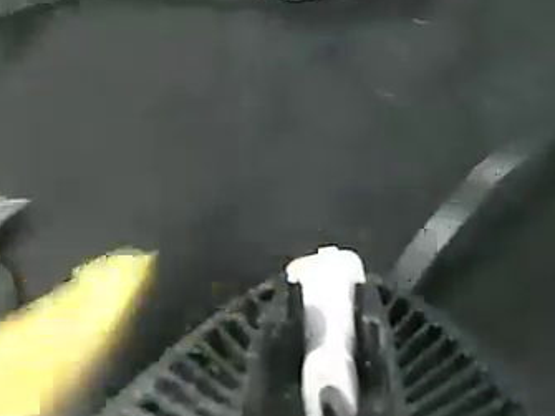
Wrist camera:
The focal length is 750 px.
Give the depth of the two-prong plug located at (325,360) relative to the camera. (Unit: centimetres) 12.3 centimetres
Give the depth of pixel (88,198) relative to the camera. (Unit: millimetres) 271 millimetres
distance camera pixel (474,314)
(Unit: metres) 0.205 metres
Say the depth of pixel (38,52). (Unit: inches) 11.7 inches
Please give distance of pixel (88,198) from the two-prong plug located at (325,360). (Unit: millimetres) 168 millimetres
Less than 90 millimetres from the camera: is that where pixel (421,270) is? no
